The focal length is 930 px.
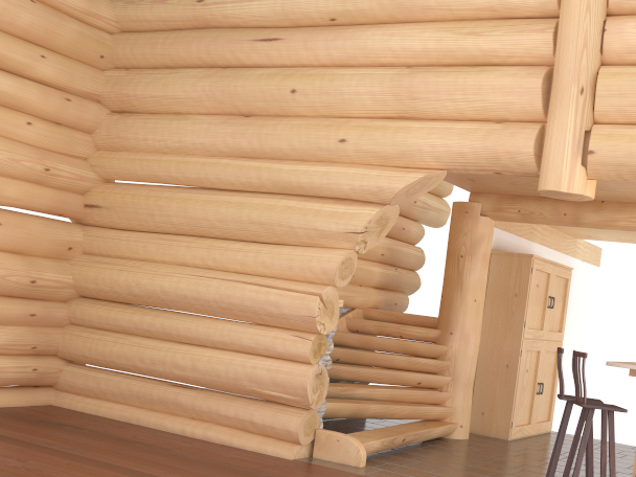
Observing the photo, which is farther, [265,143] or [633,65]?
[265,143]

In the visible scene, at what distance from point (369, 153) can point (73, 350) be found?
3.93 meters

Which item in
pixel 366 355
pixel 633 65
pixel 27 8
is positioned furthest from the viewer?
pixel 366 355

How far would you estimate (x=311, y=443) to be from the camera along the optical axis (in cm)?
875

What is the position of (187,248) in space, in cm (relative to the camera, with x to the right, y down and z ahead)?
(-131, 10, 948)

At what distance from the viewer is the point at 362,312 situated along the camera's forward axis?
11925 millimetres

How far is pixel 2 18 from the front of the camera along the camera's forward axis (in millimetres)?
9082

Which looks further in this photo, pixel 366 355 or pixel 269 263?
pixel 366 355

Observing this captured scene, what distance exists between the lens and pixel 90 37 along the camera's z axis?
9975 millimetres

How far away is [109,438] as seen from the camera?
836cm

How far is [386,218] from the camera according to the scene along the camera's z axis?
8.60m

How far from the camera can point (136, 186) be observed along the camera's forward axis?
999 centimetres

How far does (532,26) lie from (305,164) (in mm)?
2411

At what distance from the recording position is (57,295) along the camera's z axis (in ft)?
32.6

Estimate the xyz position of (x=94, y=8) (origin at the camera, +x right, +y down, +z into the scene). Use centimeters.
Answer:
(-232, -239, 1002)

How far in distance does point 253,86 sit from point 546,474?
4787 mm

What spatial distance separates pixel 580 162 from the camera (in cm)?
738

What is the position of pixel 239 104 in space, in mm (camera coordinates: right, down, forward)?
(-771, -1316, 9290)

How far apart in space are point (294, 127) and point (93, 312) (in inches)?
118

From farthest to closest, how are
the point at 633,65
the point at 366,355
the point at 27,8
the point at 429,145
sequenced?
1. the point at 366,355
2. the point at 27,8
3. the point at 429,145
4. the point at 633,65

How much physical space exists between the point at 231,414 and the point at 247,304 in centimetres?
106

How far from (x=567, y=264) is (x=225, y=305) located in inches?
312

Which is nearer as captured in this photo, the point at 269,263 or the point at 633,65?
the point at 633,65
